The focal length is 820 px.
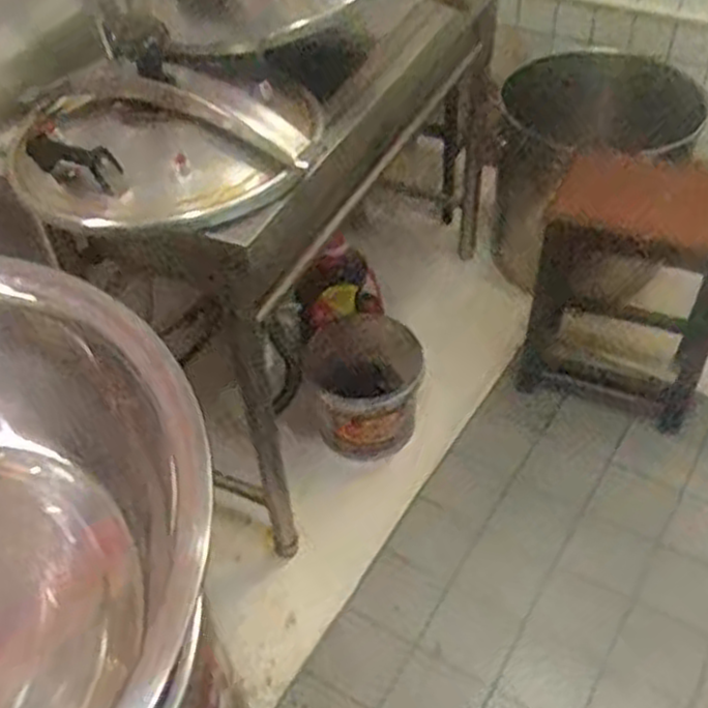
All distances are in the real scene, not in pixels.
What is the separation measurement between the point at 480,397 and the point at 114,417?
1057 millimetres

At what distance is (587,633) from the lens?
4.908 feet

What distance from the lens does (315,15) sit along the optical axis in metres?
1.183

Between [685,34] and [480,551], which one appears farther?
[685,34]

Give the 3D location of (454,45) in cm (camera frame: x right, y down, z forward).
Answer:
(18.4, -56.2, 151.9)

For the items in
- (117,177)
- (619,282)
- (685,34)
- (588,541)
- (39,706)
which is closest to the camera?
(39,706)

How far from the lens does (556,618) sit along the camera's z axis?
152.4cm

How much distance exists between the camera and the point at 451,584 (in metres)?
1.586

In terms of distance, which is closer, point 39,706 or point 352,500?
point 39,706

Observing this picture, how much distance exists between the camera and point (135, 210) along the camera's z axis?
1060 millimetres

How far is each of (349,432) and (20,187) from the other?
87.4 cm

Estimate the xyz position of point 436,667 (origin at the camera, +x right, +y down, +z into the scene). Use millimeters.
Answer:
(149, 565, 1461)

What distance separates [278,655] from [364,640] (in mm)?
162

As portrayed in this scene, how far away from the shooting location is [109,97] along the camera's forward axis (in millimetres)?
1194

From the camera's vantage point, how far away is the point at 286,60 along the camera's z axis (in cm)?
123.9

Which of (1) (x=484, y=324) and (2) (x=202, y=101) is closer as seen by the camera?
(2) (x=202, y=101)

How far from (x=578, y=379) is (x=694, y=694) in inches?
29.45

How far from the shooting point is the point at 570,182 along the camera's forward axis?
171.5cm

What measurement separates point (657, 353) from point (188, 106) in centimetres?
123.4

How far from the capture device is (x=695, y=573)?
1.563 m

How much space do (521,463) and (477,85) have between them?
3.024ft

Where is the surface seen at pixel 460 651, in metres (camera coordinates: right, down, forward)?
(0.195, 0.547, 1.488)

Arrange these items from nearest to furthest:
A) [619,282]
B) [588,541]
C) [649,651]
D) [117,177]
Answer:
[117,177]
[649,651]
[588,541]
[619,282]
